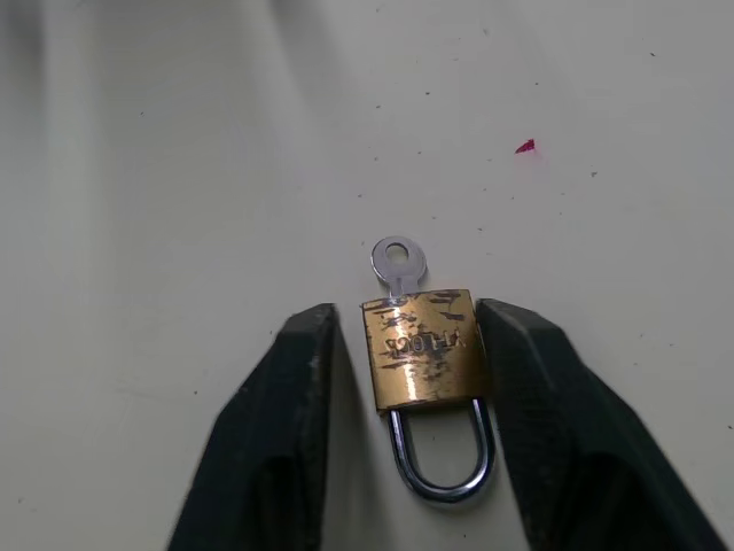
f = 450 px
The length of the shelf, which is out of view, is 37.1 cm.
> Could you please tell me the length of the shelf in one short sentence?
The shelf is 37.1 cm long.
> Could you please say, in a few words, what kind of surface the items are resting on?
A speckled, whitish surface
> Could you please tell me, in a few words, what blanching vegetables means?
Boiling briefly, then cooling in ice water
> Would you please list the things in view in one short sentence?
There is a brass padlock with a key in it, two dark gripper fingers, and a pale surface with a small red mark.
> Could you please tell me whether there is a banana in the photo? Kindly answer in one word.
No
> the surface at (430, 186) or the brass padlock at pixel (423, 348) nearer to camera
the brass padlock at pixel (423, 348)
